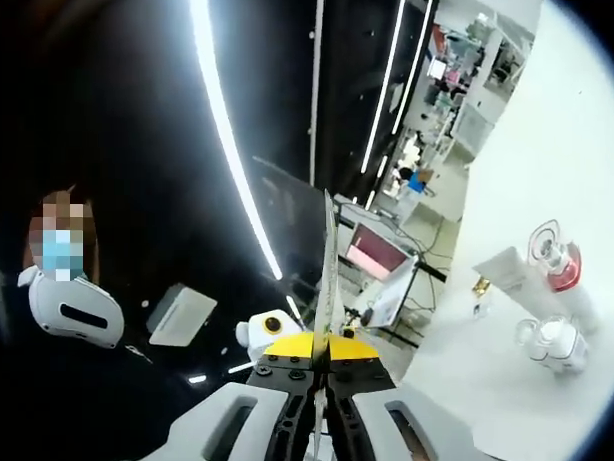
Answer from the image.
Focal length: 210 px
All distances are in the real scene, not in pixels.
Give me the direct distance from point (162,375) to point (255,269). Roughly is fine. around 2.9 metres
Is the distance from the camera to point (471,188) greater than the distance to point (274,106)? no
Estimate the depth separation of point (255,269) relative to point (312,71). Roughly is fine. around 1.6 metres
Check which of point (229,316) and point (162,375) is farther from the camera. point (229,316)
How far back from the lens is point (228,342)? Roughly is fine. around 4.2 metres
